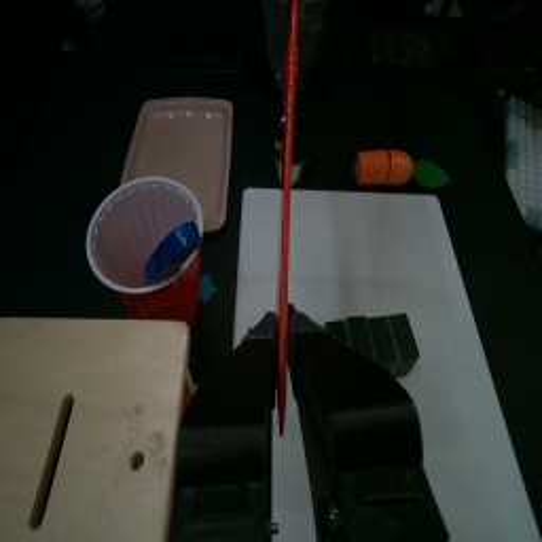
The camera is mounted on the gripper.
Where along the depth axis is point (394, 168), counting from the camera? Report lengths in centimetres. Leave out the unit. 45.7
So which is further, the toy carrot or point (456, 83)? point (456, 83)
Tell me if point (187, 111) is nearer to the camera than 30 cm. nope
